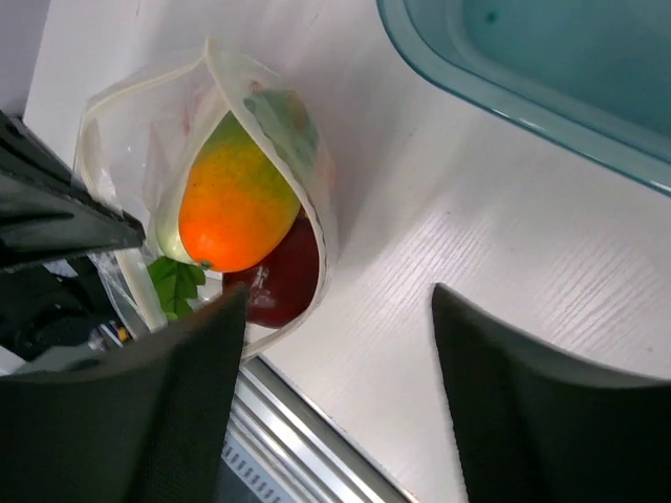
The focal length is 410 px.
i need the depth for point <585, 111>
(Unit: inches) Point <585, 111> sits about 10.7in away.
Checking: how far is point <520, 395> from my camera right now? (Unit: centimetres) The camera is 7.7cm from point <520, 395>.
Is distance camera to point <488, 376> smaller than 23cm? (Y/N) Y
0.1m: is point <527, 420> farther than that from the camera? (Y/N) N
